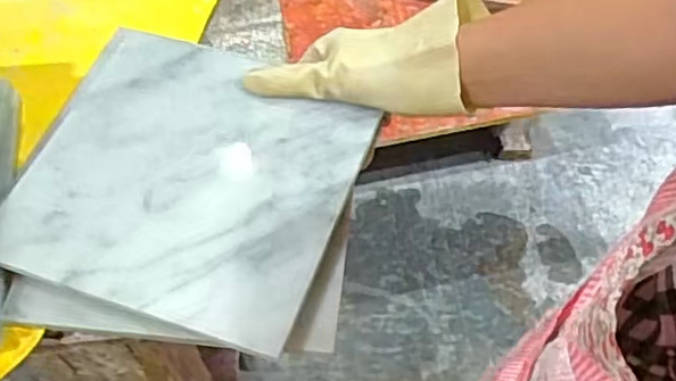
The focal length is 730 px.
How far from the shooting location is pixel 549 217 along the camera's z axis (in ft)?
4.607

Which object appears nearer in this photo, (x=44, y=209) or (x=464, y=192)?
(x=44, y=209)

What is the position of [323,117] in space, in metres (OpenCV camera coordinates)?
(-0.010, -0.049, 0.489)

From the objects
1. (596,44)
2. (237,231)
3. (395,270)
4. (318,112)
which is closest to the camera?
(596,44)

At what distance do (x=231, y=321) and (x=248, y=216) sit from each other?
70mm

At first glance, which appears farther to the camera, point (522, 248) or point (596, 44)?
point (522, 248)

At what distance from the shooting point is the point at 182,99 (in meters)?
0.498

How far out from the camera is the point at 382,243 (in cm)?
135.3

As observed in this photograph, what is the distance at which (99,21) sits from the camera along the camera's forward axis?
0.593 metres

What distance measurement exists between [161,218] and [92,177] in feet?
0.179

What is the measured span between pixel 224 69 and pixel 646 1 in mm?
281

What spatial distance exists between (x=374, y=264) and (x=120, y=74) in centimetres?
87.2

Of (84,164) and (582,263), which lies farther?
(582,263)

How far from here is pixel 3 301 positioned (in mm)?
438

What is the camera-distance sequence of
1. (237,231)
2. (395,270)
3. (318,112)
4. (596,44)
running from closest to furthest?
(596,44), (237,231), (318,112), (395,270)

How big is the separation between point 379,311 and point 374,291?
3.7cm

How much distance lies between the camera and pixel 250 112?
0.495 metres

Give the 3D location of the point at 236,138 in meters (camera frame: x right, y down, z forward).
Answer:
(-0.067, -0.035, 0.482)

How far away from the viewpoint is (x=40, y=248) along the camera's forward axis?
0.436 m

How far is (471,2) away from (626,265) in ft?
0.842

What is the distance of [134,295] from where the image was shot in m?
0.419

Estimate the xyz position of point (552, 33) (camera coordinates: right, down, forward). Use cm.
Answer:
(11.2, -8.2, 37.9)

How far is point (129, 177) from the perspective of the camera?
0.464 meters
